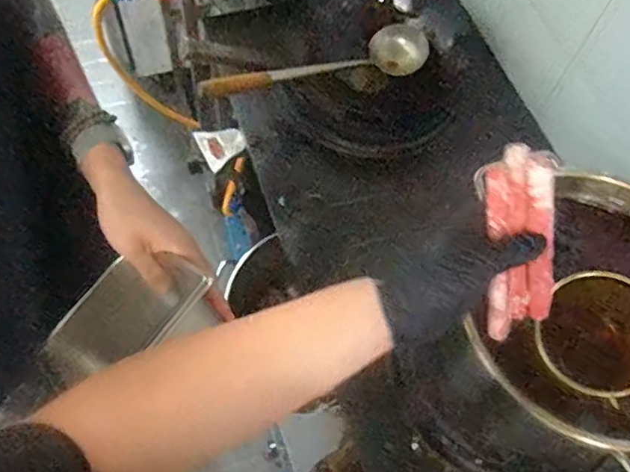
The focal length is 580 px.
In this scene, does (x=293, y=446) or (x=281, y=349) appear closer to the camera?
(x=281, y=349)

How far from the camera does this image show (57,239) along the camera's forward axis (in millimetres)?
712

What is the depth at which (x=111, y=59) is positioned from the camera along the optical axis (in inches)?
65.00

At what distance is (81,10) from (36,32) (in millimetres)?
1589

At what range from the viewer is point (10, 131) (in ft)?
1.924

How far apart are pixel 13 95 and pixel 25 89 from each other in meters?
0.013

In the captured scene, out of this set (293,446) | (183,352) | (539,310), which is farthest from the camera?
(293,446)

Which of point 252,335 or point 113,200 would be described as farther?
point 113,200

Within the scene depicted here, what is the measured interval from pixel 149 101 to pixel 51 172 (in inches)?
46.98

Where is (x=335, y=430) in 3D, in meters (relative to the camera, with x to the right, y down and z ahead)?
(0.029, 0.275, 0.814)

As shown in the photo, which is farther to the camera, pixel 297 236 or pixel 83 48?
pixel 83 48

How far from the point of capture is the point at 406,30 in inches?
40.16

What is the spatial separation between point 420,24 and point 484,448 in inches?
27.32

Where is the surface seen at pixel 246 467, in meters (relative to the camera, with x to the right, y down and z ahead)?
(-0.163, 0.550, 1.370)

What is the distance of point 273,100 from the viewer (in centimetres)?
102.1

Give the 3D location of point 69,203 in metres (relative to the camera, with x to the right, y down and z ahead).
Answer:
(-0.300, -0.040, 0.704)

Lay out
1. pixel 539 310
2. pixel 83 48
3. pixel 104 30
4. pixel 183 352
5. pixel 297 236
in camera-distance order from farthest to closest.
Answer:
1. pixel 83 48
2. pixel 104 30
3. pixel 297 236
4. pixel 539 310
5. pixel 183 352

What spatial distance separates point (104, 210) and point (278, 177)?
1.471 ft

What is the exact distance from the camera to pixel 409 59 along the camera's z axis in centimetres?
103.5

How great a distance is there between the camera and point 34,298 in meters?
0.728

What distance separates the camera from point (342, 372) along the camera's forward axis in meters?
0.422

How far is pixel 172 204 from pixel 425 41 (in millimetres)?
972

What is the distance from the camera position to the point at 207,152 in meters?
1.016
